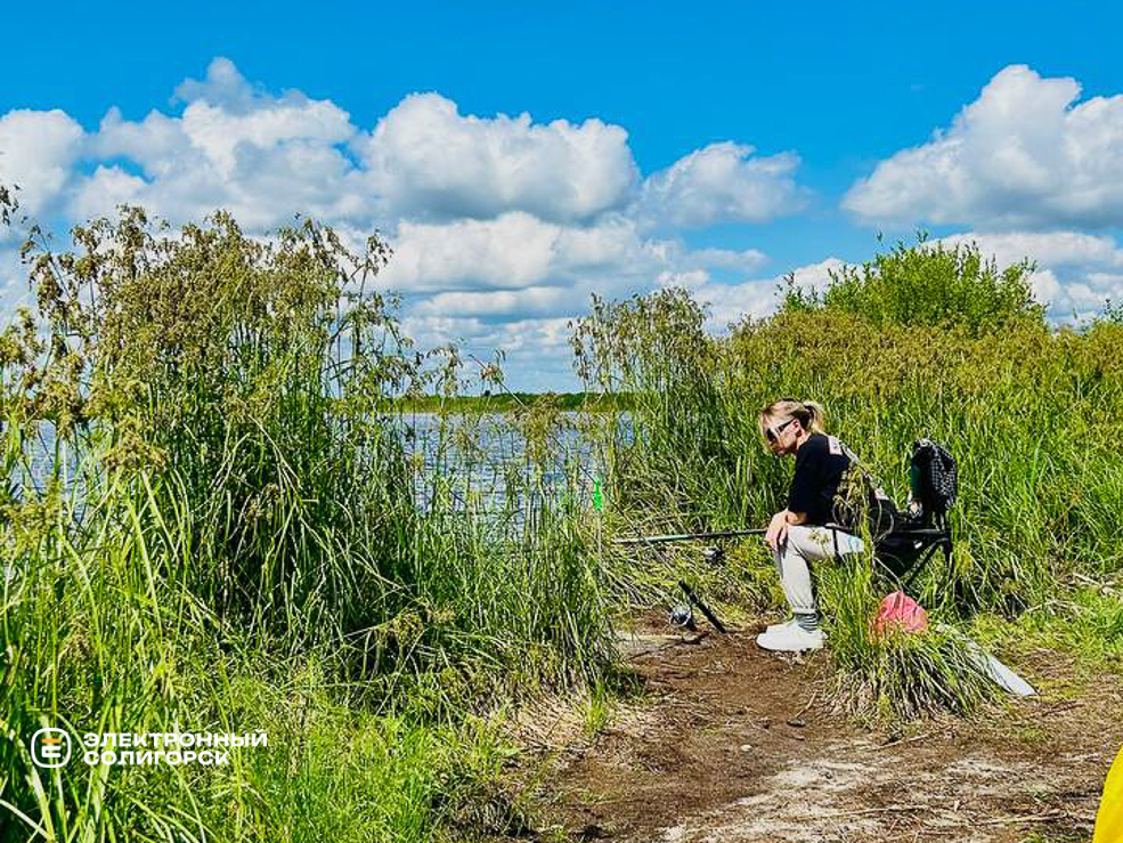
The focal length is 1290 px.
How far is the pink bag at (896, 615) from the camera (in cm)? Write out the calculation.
Edge pixels: (873, 620), (927, 620)
Physical size ~ 23.5 cm
Size in the image = 927 - 873 = 54 px
Distance from the camera = focal length * physical size / size in the image = 1290 * 23.5 / 54 = 561.4 cm
